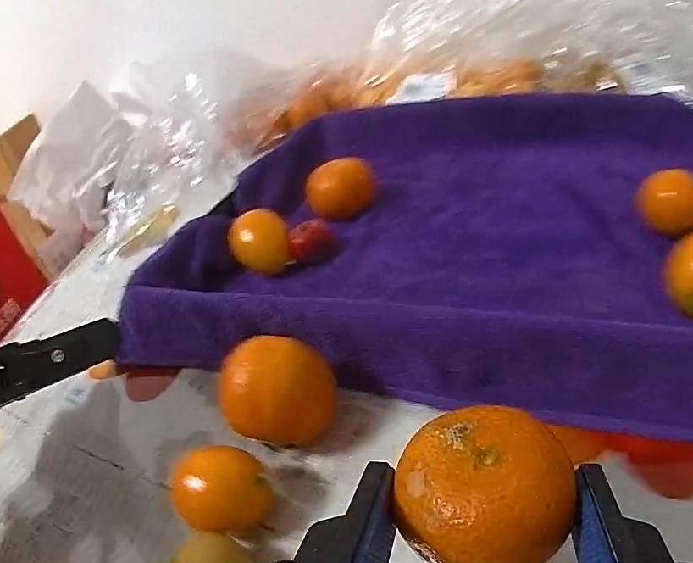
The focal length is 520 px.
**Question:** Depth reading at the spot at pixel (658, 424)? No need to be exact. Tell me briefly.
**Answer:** 14 cm, roughly.

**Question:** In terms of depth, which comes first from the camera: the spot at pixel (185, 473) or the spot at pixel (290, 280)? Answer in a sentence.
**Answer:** Pretty sure it's the spot at pixel (185, 473).

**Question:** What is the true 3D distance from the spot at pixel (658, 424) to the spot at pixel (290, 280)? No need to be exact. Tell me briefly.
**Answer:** Around 20 cm.

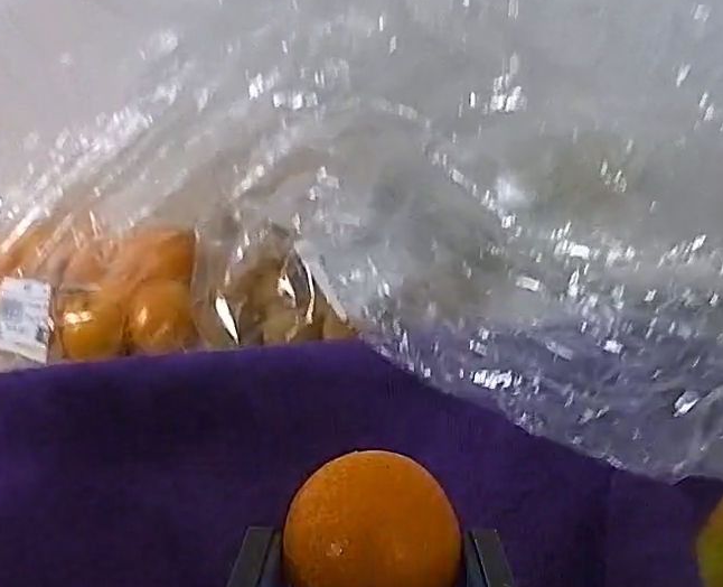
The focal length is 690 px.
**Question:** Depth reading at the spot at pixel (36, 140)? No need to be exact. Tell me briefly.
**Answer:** 34 cm, roughly.

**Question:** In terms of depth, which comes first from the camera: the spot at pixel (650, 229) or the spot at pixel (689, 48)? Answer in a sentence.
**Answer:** Pretty sure it's the spot at pixel (689, 48).

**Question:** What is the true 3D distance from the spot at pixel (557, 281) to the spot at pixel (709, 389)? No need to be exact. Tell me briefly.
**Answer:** Around 6 cm.

